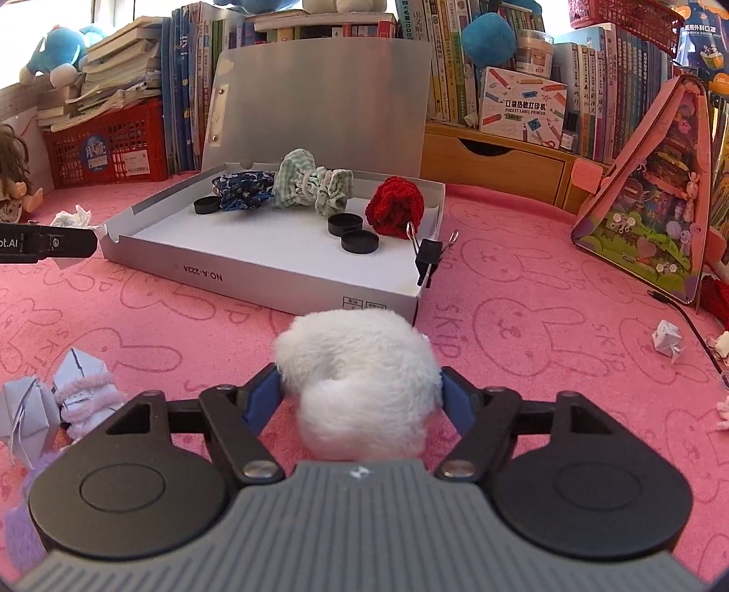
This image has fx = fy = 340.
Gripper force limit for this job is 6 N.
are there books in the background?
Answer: Yes, there are.
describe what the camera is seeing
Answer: A gripper is around a fluffy white object on a patterned table, with an open shallow box holding fabric items and black discs behind it, and books at the back.
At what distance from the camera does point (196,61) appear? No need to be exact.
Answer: 0.39 m.
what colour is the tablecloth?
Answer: The tablecloth is pink.
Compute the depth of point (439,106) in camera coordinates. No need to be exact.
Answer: 0.45 m.
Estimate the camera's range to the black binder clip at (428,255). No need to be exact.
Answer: 0.23 m.
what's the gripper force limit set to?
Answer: 6 N
